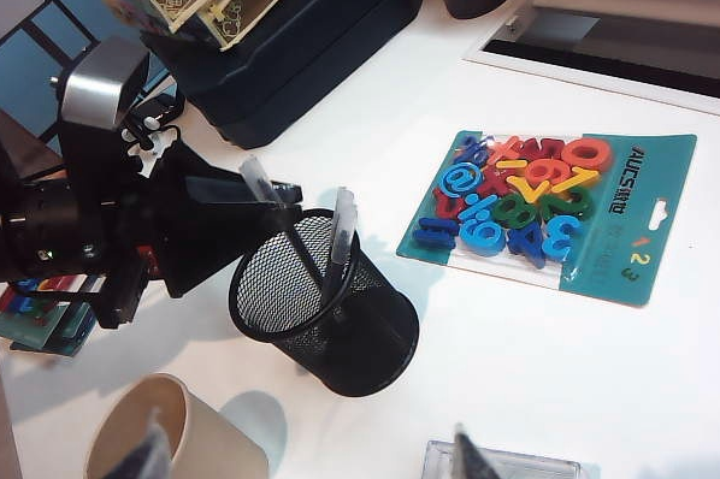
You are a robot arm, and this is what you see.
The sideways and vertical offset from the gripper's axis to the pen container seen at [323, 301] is 2 centimeters left and 12 centimeters down.
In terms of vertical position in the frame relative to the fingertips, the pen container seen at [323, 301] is further up.
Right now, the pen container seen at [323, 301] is 23 centimeters from the gripper tips.
